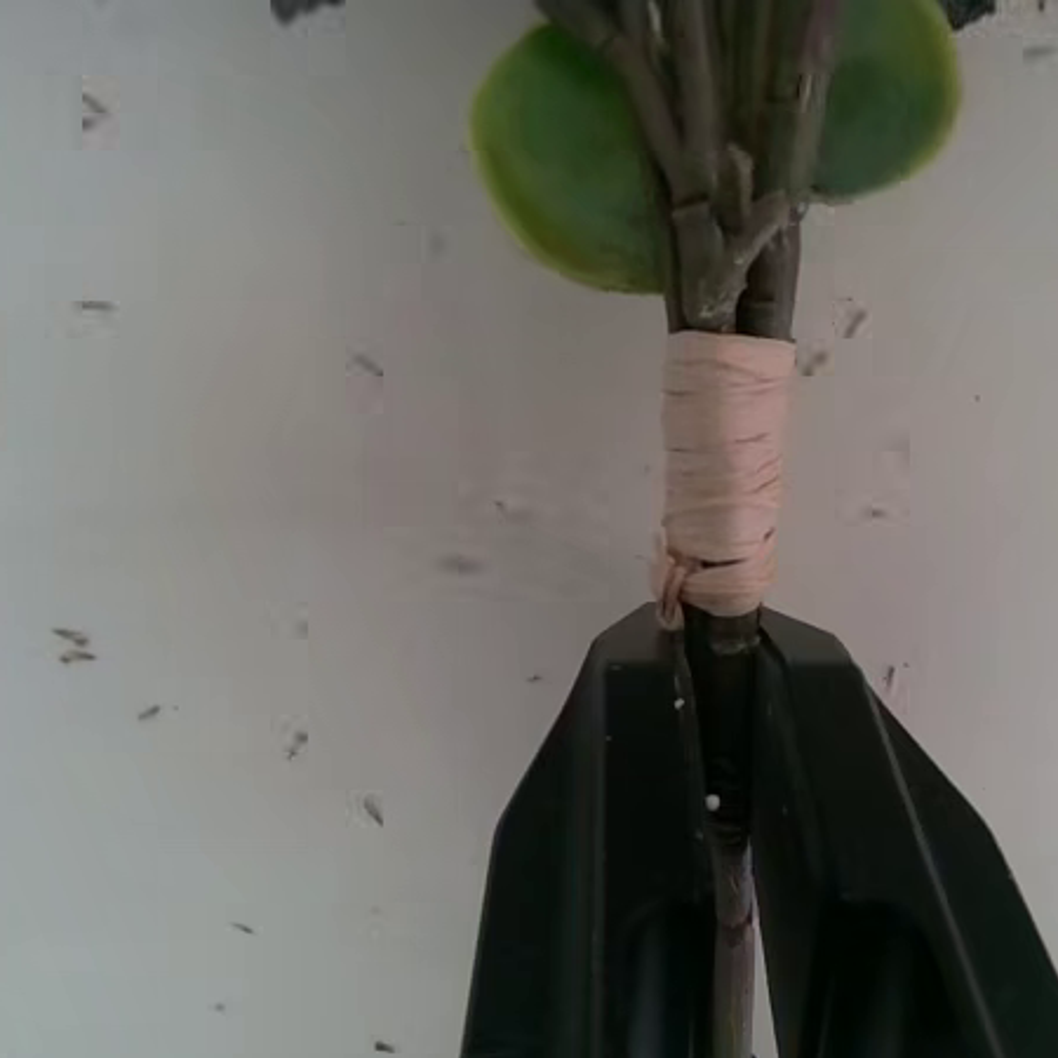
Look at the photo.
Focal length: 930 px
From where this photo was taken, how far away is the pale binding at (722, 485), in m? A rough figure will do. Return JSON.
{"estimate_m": 0.08}
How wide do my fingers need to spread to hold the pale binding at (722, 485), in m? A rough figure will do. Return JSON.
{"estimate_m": 0.01}
